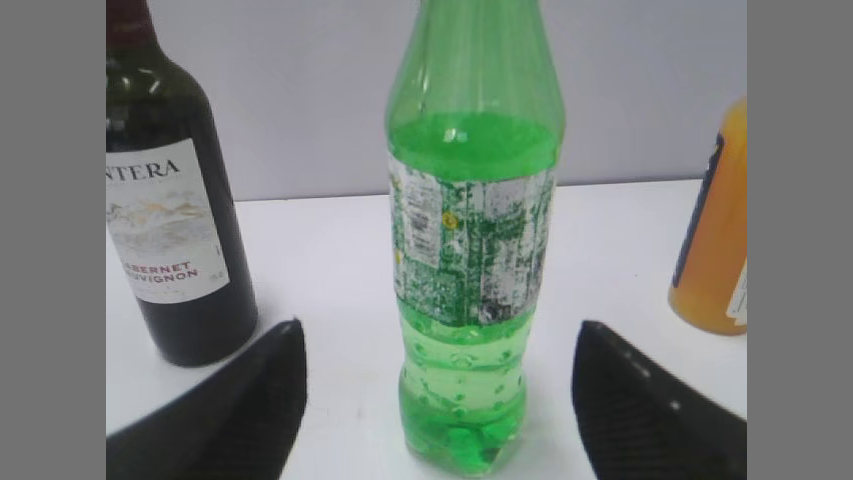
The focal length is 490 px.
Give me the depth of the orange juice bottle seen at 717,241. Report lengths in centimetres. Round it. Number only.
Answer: 30
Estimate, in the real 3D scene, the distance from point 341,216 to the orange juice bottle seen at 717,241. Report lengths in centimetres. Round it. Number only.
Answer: 28
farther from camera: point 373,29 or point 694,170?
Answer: point 694,170
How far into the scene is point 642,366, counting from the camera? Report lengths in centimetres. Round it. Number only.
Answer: 9
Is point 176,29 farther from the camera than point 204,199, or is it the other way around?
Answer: point 176,29
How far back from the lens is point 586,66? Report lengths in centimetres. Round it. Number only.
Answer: 44
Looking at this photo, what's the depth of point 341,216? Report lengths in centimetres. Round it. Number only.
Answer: 43
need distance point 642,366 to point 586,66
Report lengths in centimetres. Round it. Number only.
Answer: 40
